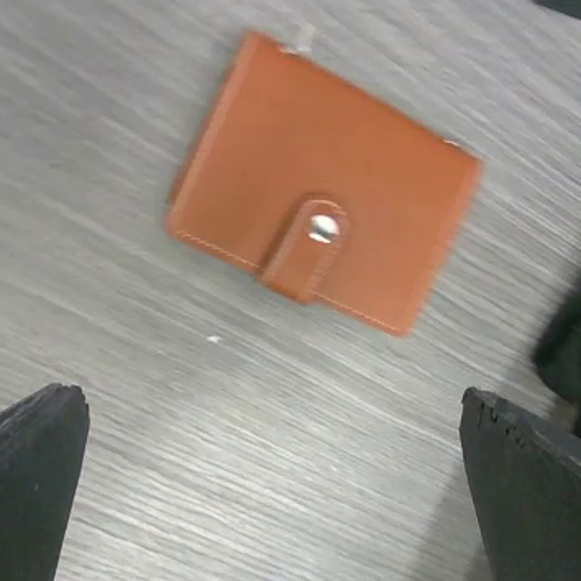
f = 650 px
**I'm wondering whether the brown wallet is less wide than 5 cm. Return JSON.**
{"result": false}

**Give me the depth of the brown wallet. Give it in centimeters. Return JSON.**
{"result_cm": 23.5}

